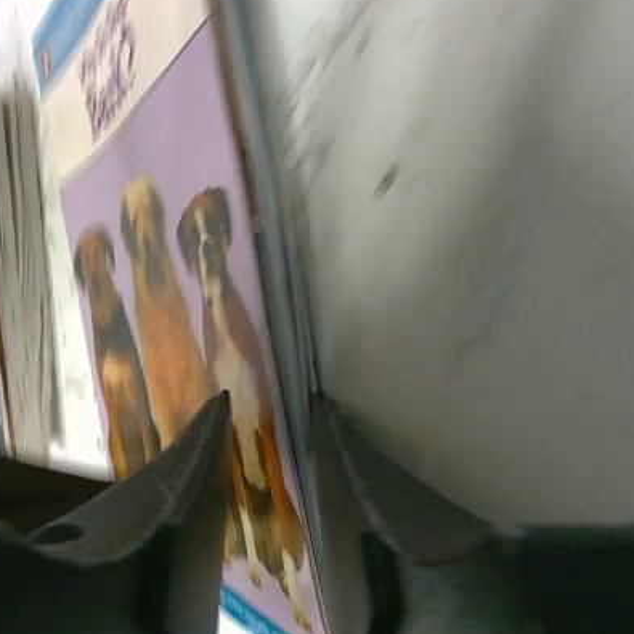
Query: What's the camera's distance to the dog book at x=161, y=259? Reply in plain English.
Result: 20.7 centimetres or so.
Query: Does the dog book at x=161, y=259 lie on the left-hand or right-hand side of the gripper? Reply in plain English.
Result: Left, no doubt.
